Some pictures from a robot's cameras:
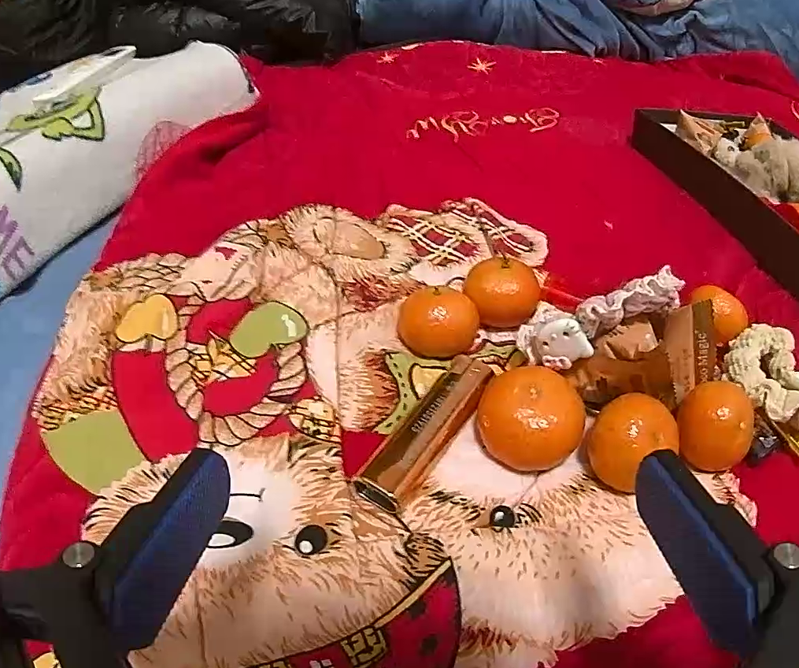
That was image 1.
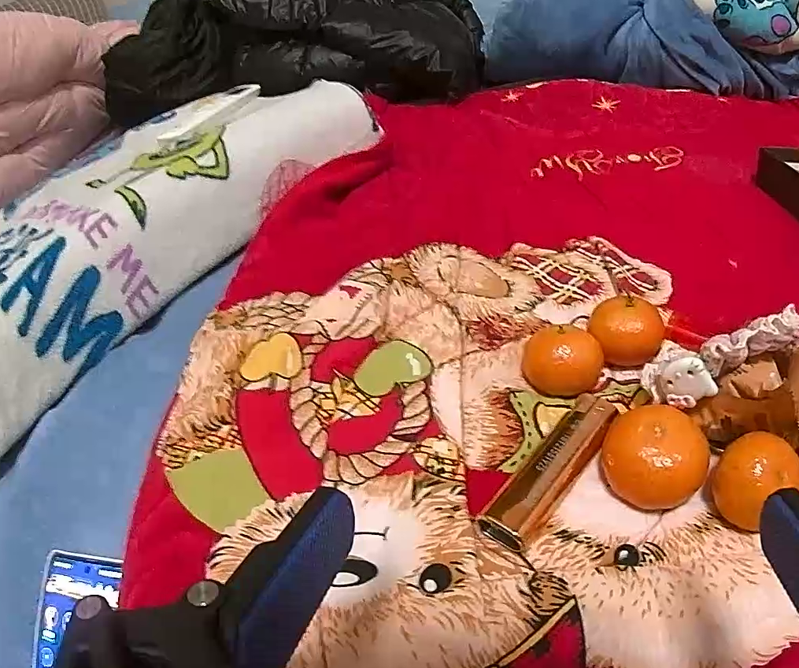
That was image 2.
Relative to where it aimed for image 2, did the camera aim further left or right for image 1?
Right
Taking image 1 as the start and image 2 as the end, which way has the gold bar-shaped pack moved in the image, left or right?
Right
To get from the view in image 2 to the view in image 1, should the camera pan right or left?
Right
